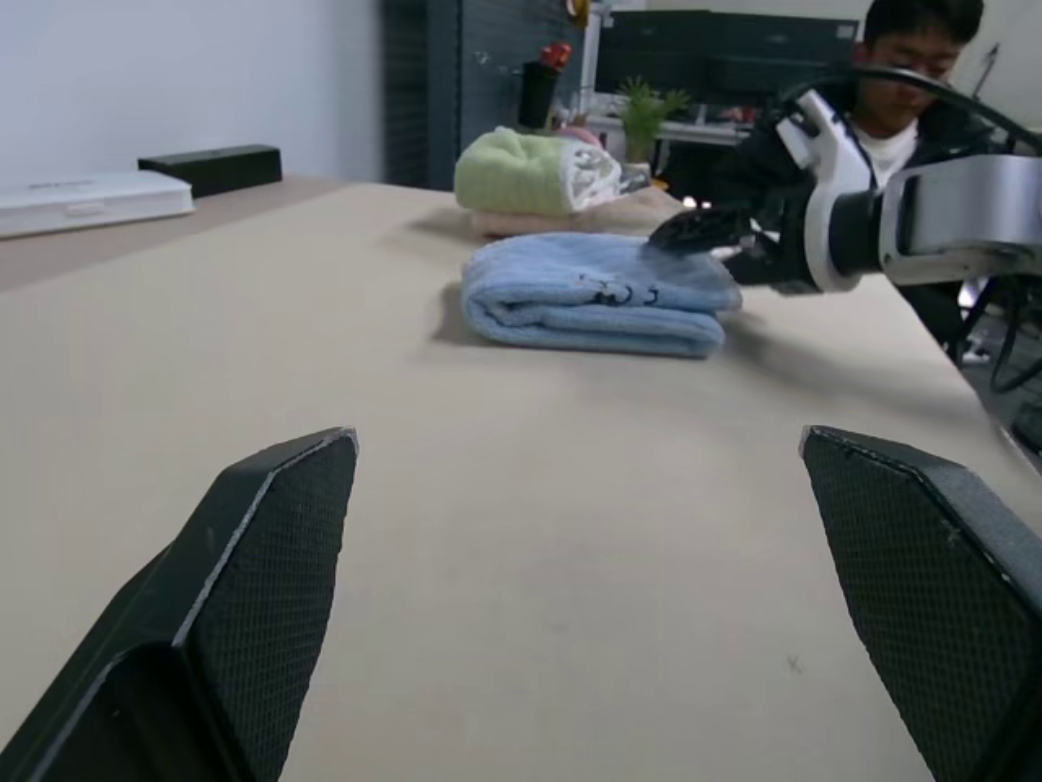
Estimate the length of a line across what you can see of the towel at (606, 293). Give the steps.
True span ≈ 17.1 cm
Edge pixels: (462, 284), (740, 302)
Span in the image = √((740 − 462)² + (302 − 284)²) = 279 px
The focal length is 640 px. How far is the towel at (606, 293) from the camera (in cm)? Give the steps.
Distance = focal length × true span / span in the image = 640 × 17.1 / 279 = 39.2 cm
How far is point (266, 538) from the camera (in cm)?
7.1
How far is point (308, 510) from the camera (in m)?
0.084
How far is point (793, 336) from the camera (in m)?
0.422
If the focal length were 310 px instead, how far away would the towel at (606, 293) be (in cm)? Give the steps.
Distance = focal length × true span / span in the image = 310 × 17.1 / 279 = 19.0 cm
